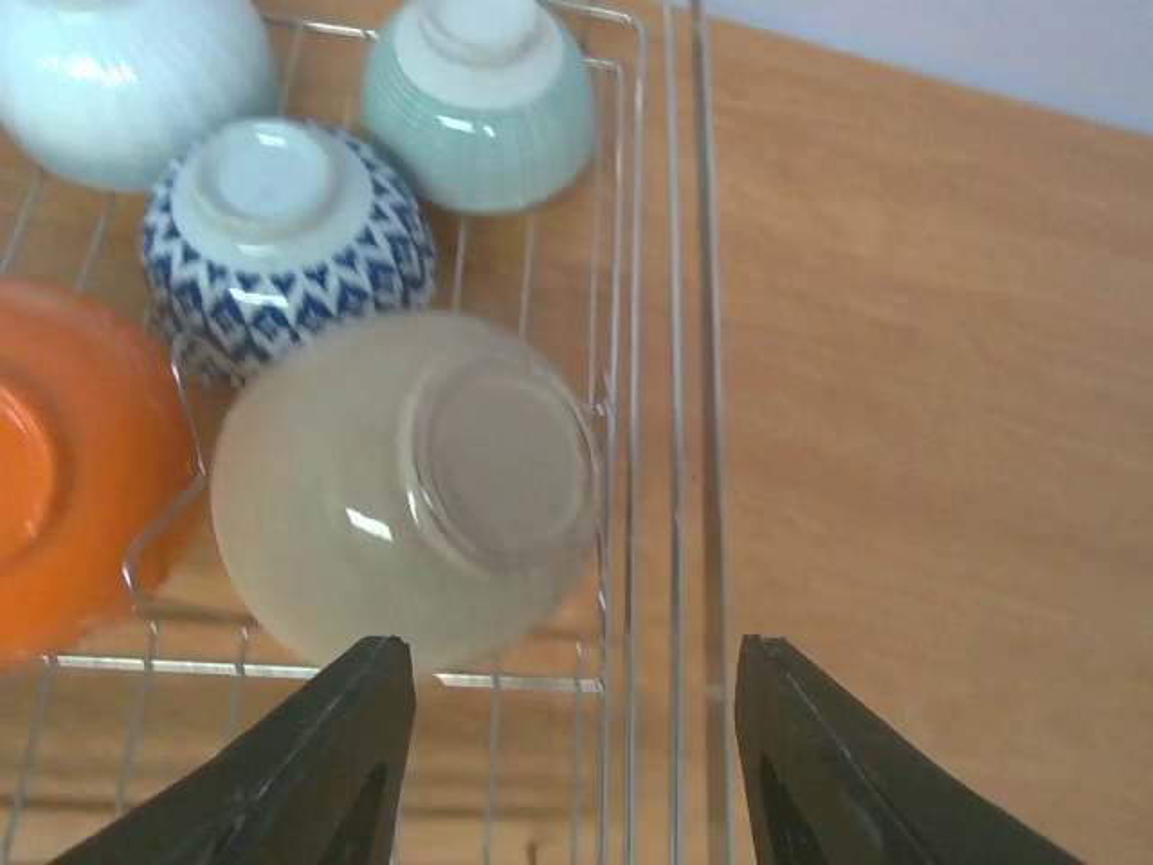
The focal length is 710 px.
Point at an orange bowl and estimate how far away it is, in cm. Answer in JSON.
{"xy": [98, 451], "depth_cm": 18.3}
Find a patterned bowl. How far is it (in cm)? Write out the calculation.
Pixel: (281, 233)
Opposite edges: (152, 288), (403, 183)
Apparent size = sqrt((403 - 152)**2 + (288 - 183)**2) = 272 px
Actual size ~ 9.9 cm
Distance = focal length * actual size / apparent size = 710 * 9.9 / 272 = 25.8 cm
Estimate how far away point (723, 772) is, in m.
0.278
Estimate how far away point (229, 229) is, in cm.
24.1
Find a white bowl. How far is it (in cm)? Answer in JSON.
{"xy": [114, 85], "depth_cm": 26.0}
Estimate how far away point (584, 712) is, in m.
0.279
